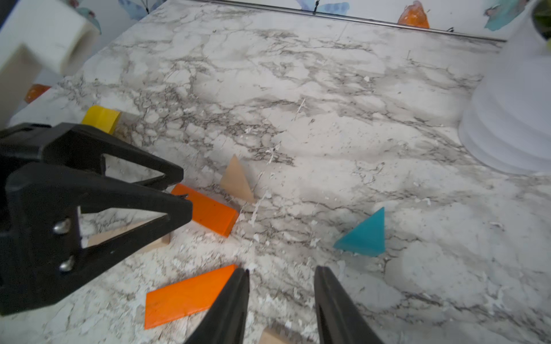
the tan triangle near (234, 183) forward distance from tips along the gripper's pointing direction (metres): 0.12
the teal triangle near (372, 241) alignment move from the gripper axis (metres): right 0.08 and down 0.04
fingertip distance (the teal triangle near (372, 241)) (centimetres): 11
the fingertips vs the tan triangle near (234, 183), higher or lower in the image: lower
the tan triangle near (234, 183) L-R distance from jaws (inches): left 2
